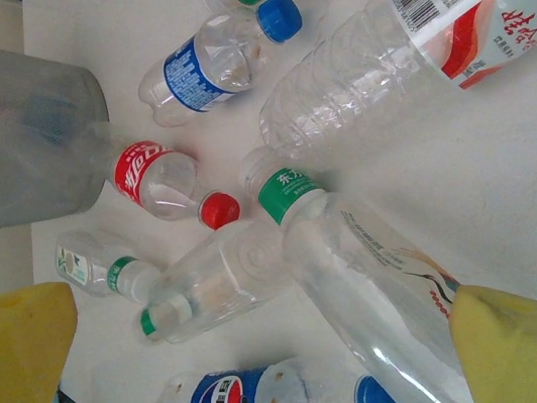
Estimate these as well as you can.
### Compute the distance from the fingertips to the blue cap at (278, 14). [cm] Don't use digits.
twenty-two centimetres

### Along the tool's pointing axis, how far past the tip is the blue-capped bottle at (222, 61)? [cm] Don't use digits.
twenty-three centimetres

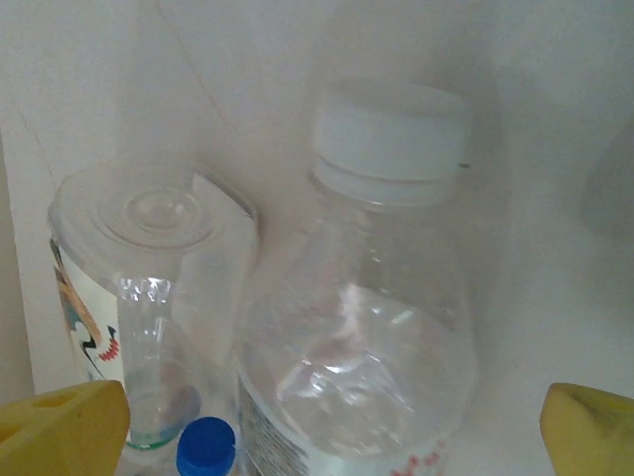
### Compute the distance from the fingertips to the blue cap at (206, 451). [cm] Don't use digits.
fifteen centimetres

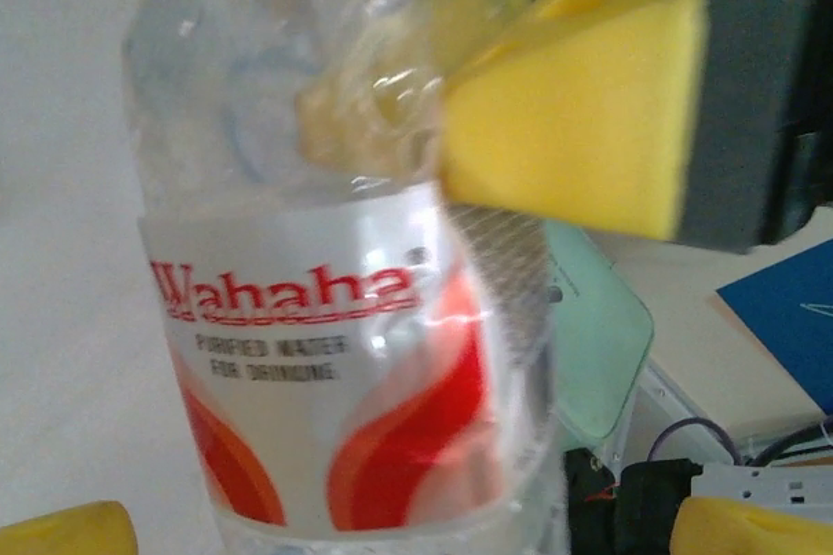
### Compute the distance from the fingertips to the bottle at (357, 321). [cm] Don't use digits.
four centimetres

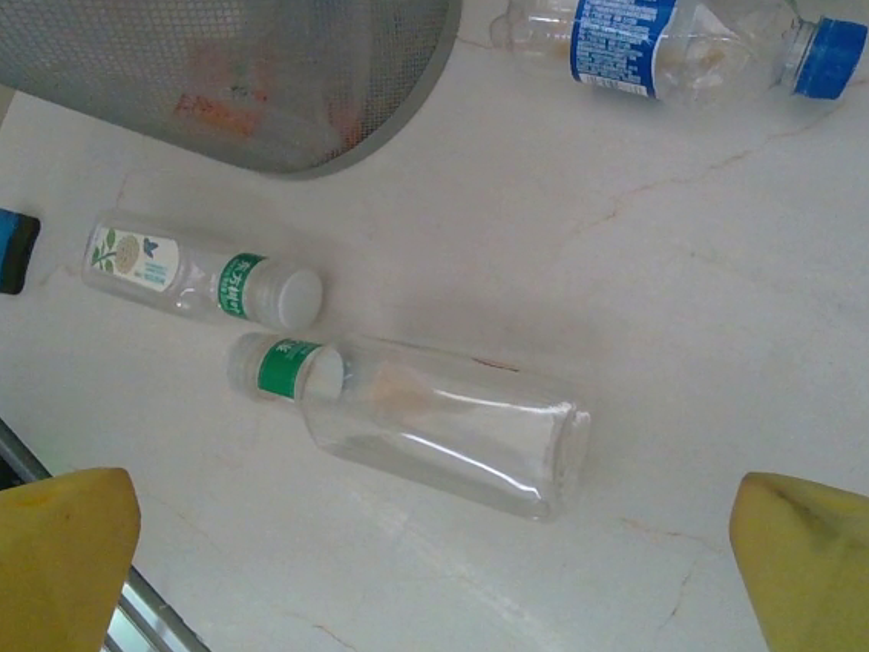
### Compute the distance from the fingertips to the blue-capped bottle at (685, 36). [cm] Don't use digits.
twenty-four centimetres

